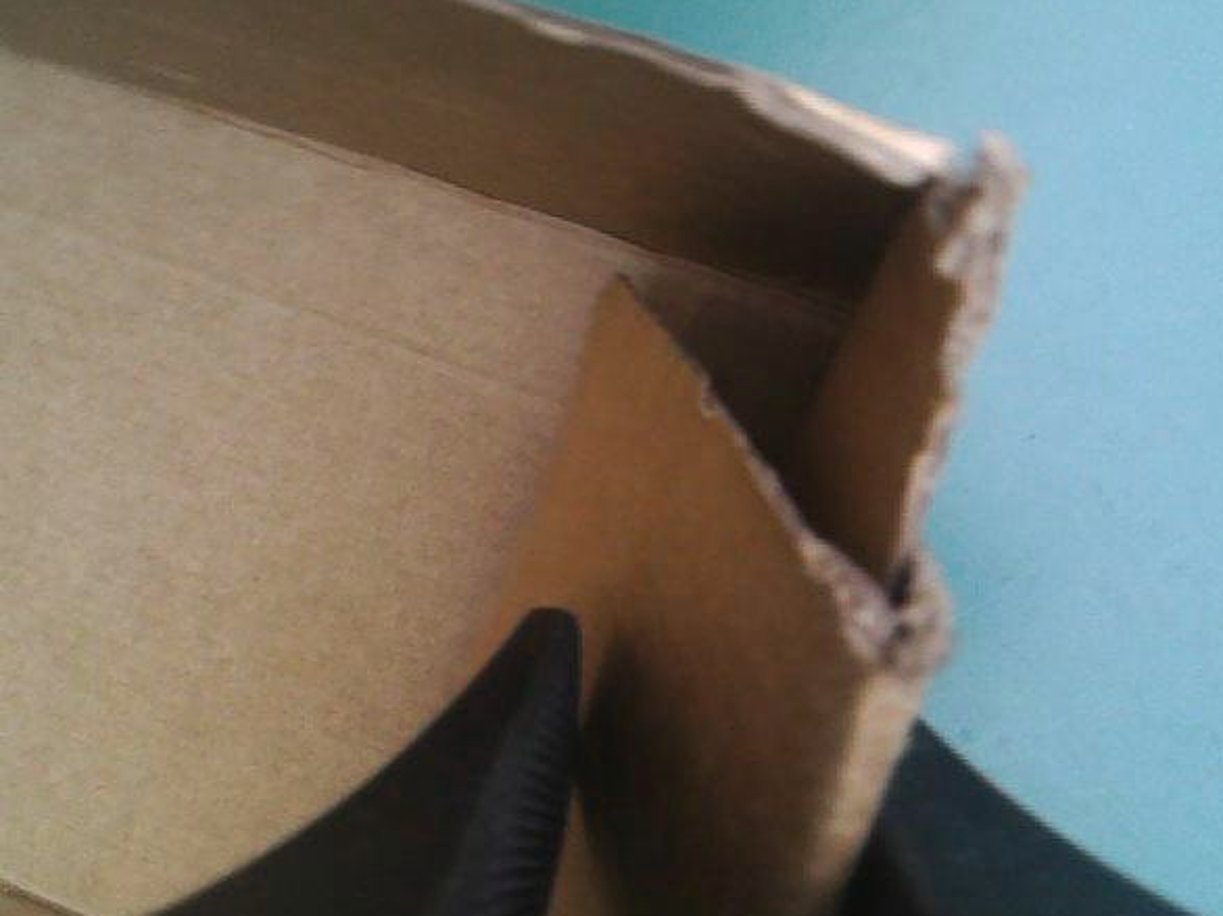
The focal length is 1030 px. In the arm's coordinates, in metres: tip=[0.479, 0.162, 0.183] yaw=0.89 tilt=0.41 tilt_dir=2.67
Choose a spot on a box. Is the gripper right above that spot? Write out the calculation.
Box: pixel (345, 232)
Where the gripper would land: (707, 592)
Offset right in the image ~ -0.072 m
Offset up in the image ~ 0.069 m
Image right, in the arm's axes = (cos(yaw), sin(yaw)) = (cos(0.89), sin(0.89)) = (0.629, 0.777)
Image up, in the arm's axes = (-sin(yaw), cos(yaw)) = (-0.777, 0.629)
Move = offset right * image right + offset up * image up = -0.072 * (0.629, 0.777) + 0.069 * (-0.777, 0.629) = (-0.099, -0.013) m
Target = tip + move = (0.479, 0.162) + (-0.099, -0.013) = (0.380, 0.149) m
Length of the move = sqrt((-0.099)**2 + (-0.013)**2) = 0.100 m
Lined up (within 0.02 m)? 0.100 >= 0.02, so no
